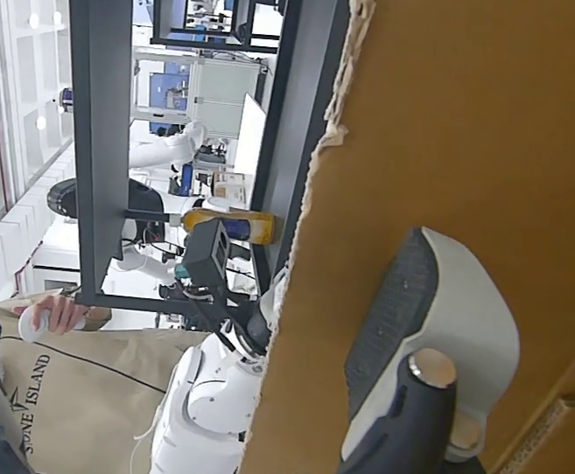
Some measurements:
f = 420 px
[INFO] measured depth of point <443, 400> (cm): 7.7
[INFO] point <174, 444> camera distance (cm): 46.8
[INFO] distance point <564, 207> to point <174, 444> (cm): 45.9
